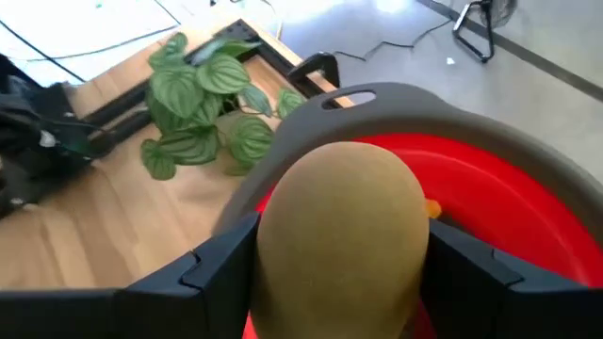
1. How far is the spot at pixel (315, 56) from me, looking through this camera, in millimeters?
Roughly 448 millimeters.
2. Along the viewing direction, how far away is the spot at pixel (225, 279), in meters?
Roughly 0.070 meters.
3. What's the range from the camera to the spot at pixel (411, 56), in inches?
Roughly 64.0 inches.
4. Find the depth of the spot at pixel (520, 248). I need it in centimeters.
Roughly 16.7 centimeters.
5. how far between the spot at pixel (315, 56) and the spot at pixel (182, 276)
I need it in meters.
Roughly 0.431 meters.
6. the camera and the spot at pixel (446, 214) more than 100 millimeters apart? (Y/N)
Y.
